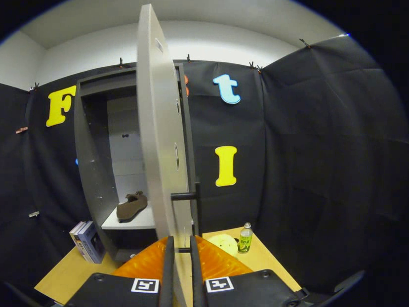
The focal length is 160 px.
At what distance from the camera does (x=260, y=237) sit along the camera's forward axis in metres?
1.132

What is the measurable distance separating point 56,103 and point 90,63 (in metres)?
0.398

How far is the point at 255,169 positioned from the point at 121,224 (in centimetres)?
92.6

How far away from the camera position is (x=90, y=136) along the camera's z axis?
47.7 cm

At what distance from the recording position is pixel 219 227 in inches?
42.09

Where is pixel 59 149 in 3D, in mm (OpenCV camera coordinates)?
(-885, -57, 705)

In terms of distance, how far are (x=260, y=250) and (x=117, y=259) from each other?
2.247ft

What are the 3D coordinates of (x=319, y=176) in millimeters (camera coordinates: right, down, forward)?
(669, 127, 746)

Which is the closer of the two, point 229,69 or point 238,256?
point 238,256

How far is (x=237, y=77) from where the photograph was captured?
40.70 inches

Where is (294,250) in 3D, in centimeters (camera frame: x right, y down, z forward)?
(67.6, 74.2, 80.2)

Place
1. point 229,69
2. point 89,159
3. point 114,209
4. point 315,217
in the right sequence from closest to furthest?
point 89,159 < point 114,209 < point 315,217 < point 229,69

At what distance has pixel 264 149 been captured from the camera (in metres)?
1.112

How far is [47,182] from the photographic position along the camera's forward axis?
657mm

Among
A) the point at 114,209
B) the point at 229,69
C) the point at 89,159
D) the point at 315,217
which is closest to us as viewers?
the point at 89,159

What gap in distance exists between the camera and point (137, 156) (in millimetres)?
705

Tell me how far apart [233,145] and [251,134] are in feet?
0.545

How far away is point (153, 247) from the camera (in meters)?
0.101

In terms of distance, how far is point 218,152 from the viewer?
1.029 meters

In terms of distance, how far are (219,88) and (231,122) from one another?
27.3 cm

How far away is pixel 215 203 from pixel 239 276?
3.407 feet

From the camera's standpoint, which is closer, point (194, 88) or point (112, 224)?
point (112, 224)

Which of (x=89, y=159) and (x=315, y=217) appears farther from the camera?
(x=315, y=217)
